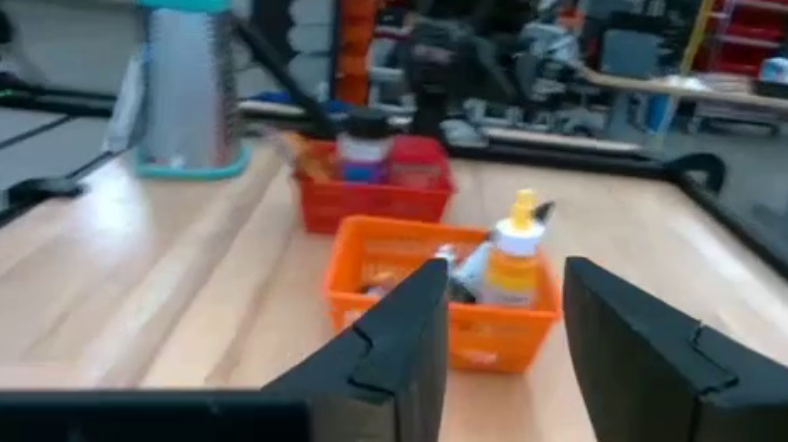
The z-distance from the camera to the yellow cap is 34.7 cm.
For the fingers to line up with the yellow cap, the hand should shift 3.2 cm right.
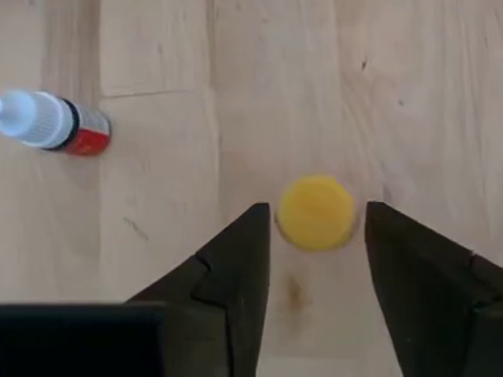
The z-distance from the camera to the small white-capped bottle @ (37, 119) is 12.8 cm.
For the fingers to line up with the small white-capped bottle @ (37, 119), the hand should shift 8.5 cm left.
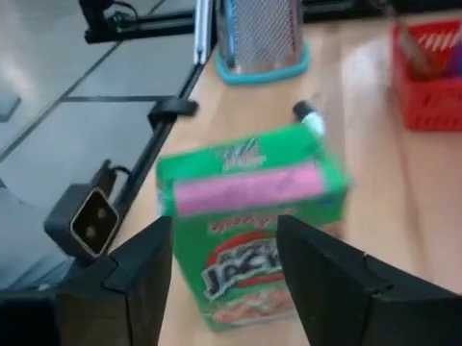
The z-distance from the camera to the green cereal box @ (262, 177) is 11.9 cm.
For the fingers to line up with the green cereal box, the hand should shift 1.5 cm right.
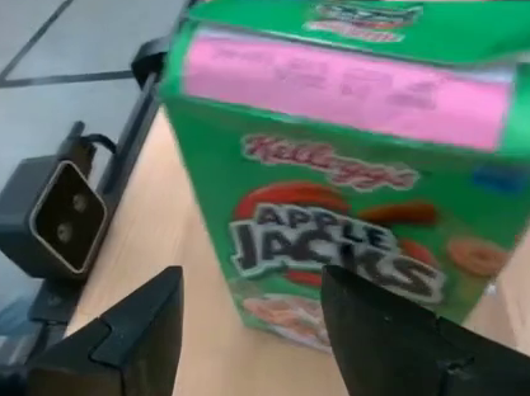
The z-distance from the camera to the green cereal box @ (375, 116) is 6.9 cm.
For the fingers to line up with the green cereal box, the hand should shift 1.7 cm right.
